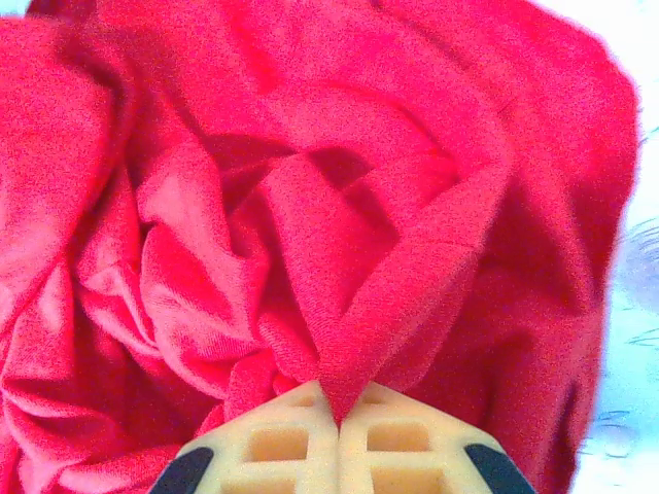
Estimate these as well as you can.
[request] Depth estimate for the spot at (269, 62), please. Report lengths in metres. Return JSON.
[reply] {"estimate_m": 0.184}
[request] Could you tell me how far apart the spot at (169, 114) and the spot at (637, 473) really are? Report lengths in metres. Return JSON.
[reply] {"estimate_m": 0.226}
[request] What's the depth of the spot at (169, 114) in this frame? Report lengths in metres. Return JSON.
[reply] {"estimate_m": 0.177}
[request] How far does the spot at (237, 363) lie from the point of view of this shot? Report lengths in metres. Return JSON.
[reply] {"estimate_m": 0.132}
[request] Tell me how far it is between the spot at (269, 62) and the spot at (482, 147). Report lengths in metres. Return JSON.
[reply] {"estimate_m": 0.104}
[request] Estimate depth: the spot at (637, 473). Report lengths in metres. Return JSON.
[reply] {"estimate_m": 0.136}
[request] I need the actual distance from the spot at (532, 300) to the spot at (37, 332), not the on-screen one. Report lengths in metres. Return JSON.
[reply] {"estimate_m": 0.173}
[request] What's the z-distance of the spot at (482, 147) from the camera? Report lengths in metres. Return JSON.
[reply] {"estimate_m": 0.146}
